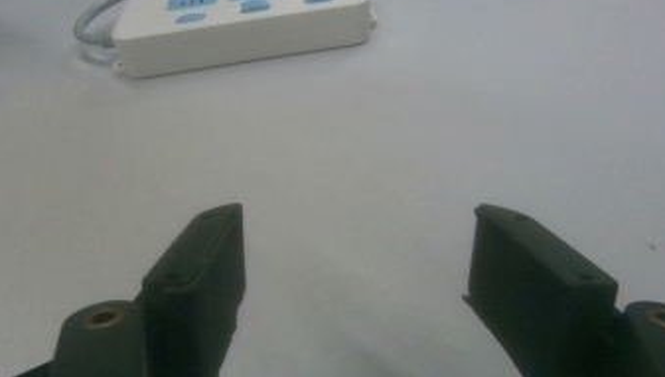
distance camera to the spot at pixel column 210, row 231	8.3cm
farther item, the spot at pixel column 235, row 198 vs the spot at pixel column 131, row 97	The spot at pixel column 131, row 97
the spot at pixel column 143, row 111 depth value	25.7cm
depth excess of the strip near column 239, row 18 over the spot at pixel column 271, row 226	8.5cm
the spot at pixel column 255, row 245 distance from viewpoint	17.9cm
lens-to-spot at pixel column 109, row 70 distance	29.6cm
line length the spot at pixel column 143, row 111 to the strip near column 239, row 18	8.4cm
